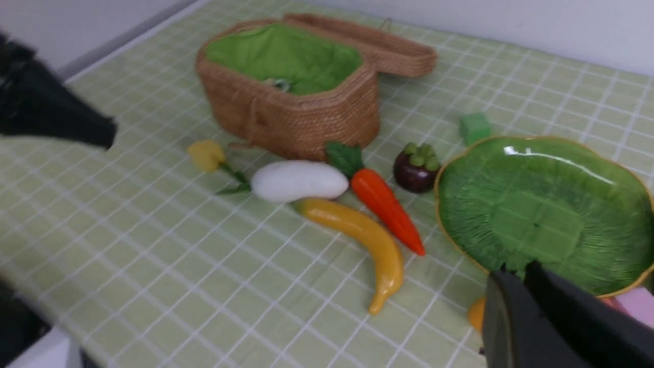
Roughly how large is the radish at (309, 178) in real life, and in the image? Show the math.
True span ≈ 12.4 cm
Edges: (250, 184), (345, 176)
Apparent span = √((345 − 250)² + (184 − 176)²) = 95 px
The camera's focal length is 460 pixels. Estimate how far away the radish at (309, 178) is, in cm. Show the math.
Depth = focal length × true span ÷ apparent span = 460 × 12.4 ÷ 95 = 60.0 cm
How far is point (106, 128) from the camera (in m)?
0.359
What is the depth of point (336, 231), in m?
0.597
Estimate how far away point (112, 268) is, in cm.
59.1
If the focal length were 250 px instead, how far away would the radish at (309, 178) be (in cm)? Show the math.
Depth = focal length × true span ÷ apparent span = 250 × 12.4 ÷ 95 = 32.6 cm
